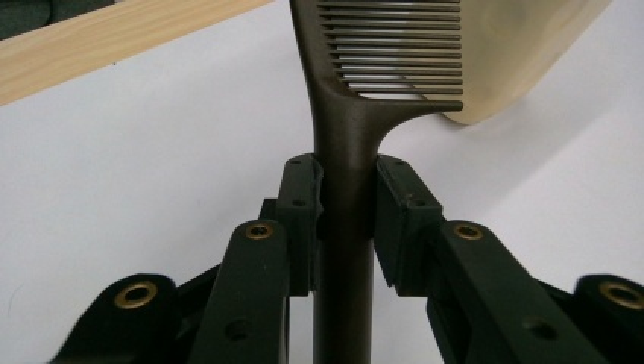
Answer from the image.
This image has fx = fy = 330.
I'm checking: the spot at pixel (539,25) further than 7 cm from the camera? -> yes
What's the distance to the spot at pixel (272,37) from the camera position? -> 25.7 cm
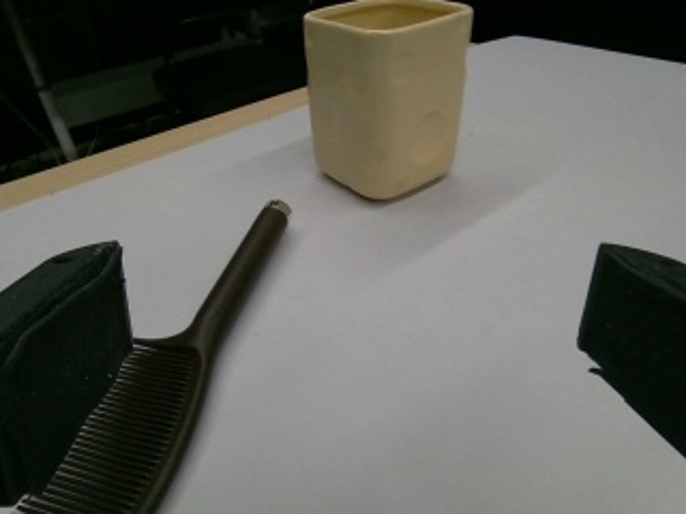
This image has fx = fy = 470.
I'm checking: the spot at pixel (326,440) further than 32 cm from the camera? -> no
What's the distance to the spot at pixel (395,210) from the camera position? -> 30.3 cm
